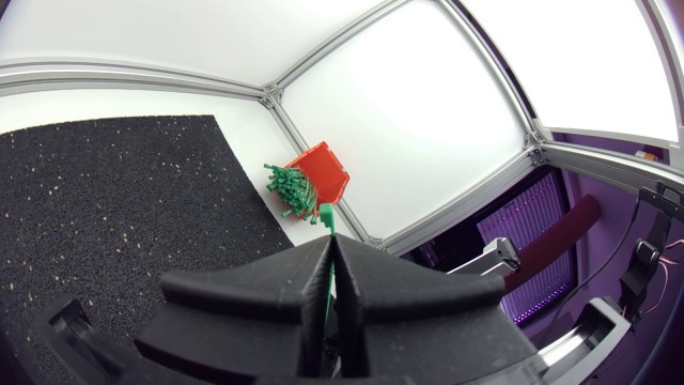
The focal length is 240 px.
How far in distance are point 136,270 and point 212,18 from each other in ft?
1.529

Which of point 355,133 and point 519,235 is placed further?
point 519,235

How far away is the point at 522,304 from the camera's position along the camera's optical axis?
7.006 ft

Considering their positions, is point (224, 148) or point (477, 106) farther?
point (477, 106)

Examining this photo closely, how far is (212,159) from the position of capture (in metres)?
0.438

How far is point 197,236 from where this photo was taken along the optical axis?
0.318m

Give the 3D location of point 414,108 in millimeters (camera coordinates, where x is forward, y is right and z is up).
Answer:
(750, 272, 218)

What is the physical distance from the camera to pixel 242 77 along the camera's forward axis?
668 millimetres

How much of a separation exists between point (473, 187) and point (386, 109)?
40.4 cm

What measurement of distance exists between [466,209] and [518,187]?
1.951 meters

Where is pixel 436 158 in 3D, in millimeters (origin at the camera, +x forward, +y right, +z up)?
(762, 352, 52)

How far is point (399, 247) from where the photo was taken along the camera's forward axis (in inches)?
32.27

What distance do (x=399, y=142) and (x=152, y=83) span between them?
72.8 centimetres

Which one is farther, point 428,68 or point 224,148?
point 428,68

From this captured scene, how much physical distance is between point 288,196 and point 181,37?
405 millimetres

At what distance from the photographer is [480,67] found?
65.8 cm

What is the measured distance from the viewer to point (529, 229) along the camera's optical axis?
80.15 inches

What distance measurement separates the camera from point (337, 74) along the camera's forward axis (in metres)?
0.793

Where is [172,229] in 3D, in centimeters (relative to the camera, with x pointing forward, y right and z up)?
(28.6, -22.7, -7.8)

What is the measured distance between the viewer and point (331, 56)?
0.785 metres

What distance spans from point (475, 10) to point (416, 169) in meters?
0.592

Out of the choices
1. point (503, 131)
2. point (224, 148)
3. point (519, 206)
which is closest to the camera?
point (224, 148)

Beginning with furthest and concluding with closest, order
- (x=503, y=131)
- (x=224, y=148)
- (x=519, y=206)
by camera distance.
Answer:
1. (x=519, y=206)
2. (x=503, y=131)
3. (x=224, y=148)
